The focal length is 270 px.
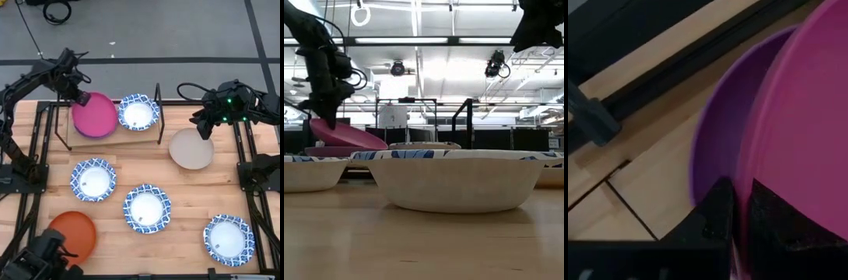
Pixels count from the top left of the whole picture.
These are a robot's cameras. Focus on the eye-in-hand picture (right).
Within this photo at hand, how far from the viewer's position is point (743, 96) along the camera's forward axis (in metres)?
0.169

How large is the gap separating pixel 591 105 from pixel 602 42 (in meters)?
0.426

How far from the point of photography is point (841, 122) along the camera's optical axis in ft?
0.466

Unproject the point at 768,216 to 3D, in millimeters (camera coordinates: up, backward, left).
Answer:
(-20, -71, -16)

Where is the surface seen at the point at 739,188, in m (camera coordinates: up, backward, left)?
(-0.017, -0.093, -0.011)

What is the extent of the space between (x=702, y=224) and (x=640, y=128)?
0.587ft

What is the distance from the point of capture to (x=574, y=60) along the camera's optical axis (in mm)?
250

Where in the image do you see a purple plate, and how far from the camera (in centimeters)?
(718, 149), 17.1 centimeters

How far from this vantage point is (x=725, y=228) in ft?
0.213

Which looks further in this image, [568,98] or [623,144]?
[623,144]

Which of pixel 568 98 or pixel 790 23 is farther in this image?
pixel 790 23

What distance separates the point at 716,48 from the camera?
219 mm

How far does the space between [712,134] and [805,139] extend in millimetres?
59

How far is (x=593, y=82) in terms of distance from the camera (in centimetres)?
22.3

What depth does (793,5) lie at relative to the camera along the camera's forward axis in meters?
0.216

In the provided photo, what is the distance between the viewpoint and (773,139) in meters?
0.118

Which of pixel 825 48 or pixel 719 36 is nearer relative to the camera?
pixel 825 48

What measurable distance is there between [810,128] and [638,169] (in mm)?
119
